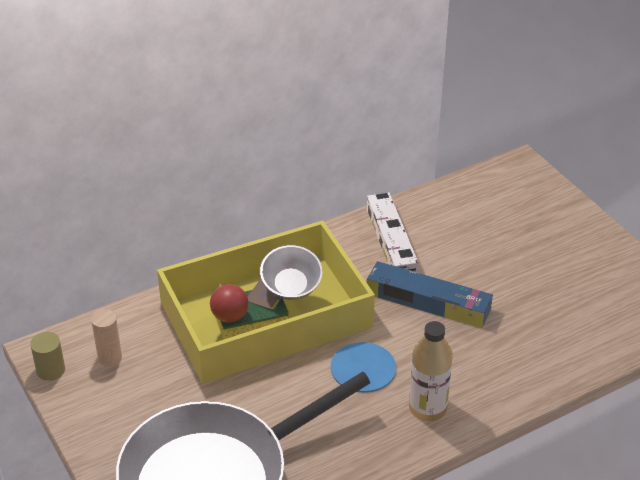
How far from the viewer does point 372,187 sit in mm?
2751

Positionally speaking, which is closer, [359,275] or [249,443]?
[249,443]

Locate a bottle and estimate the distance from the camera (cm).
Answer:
(430,374), 185.5 cm

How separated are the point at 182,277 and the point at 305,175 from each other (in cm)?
59.7

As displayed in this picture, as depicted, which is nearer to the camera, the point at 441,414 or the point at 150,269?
the point at 441,414

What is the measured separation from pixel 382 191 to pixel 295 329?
839 millimetres

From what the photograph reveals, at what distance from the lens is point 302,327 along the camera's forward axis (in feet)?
6.558

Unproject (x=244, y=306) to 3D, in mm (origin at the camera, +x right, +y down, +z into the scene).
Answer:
(-120, 106, 1998)

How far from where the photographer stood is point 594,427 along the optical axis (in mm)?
3011

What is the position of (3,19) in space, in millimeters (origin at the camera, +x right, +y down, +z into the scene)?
(-513, -357, 2040)

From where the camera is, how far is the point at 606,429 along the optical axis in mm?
3007

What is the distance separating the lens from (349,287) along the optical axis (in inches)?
82.92

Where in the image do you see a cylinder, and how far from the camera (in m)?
(47, 356), 1.950 m

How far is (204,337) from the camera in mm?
2052

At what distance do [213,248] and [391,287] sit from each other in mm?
617

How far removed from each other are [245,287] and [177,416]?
32.2 centimetres

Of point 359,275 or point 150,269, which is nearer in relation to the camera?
point 359,275

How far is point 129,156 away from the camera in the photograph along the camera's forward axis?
7.695ft

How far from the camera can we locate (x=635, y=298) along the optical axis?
2.125 metres
